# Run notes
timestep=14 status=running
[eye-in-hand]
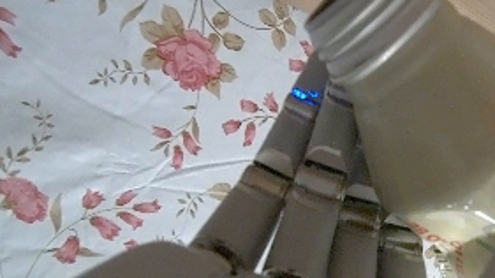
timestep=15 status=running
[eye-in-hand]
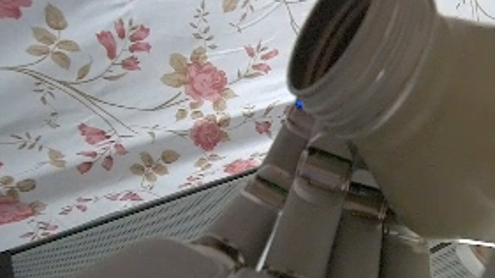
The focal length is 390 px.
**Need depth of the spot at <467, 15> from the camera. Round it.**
~25 inches

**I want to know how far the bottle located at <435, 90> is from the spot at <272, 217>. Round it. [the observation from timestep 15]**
~2 inches

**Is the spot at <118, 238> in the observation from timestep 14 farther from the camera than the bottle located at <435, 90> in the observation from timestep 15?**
yes

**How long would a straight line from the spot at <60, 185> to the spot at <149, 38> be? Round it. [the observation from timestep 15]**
~10 inches

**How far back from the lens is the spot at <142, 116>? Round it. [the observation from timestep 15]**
~24 inches

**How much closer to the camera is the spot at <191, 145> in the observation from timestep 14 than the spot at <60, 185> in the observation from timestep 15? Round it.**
8 inches

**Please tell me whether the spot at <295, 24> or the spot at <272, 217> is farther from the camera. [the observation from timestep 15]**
the spot at <295, 24>

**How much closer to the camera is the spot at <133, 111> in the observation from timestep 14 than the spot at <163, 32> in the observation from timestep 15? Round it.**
3 inches

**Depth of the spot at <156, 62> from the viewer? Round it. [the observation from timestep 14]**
~18 inches

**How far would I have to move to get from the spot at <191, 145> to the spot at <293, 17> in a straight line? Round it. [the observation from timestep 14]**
~7 inches

